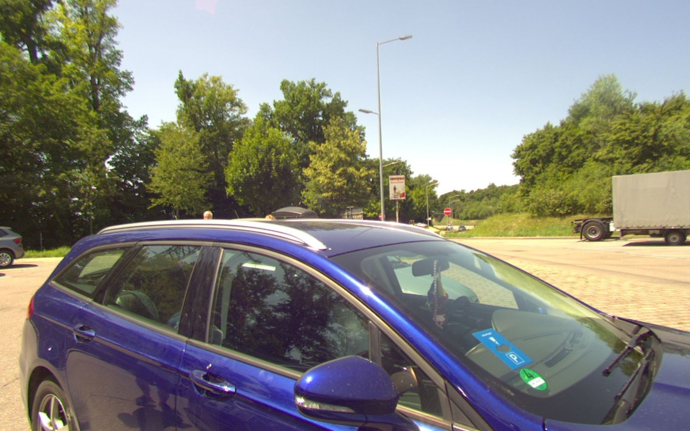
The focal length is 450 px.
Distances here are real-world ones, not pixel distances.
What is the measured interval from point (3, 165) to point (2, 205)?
537 cm

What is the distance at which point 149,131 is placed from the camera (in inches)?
1840

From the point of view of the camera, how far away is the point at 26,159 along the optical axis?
90.8ft

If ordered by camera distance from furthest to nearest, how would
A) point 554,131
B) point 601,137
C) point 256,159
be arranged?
point 554,131 > point 601,137 > point 256,159

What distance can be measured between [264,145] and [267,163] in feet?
5.62

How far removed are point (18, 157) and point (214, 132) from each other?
21.1 m

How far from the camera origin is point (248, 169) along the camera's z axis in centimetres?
3470

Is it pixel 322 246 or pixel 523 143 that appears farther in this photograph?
pixel 523 143

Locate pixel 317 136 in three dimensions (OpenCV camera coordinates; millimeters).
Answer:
(-4553, -12535, 73065)

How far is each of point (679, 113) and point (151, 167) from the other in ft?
156

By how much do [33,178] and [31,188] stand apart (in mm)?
744

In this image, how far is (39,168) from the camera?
1072 inches

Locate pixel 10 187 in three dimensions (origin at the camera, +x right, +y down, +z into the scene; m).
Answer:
(-17.88, -1.46, 22.61)

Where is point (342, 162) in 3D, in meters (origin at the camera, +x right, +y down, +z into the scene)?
(-0.19, -2.77, 24.20)

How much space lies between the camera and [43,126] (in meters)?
27.1

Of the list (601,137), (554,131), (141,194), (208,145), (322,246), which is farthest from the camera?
(554,131)

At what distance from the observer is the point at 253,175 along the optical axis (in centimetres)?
3403

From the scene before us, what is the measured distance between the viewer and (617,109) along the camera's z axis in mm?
43749

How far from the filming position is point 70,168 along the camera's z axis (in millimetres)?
25425

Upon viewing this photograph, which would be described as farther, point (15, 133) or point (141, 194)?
point (141, 194)

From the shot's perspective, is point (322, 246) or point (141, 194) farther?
point (141, 194)

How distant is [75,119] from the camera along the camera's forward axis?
2896 cm

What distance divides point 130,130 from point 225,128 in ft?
34.0
